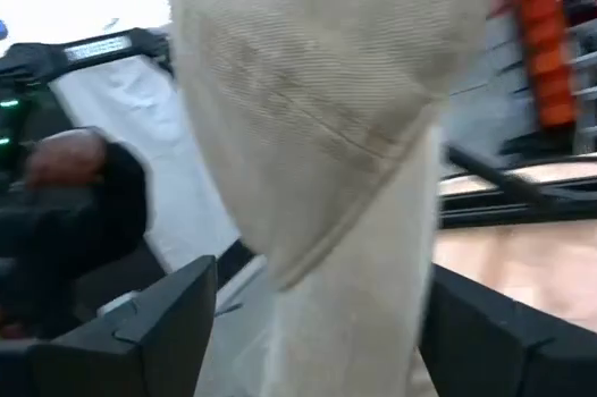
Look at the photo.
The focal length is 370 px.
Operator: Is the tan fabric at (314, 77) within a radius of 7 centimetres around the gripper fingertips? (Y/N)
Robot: Y
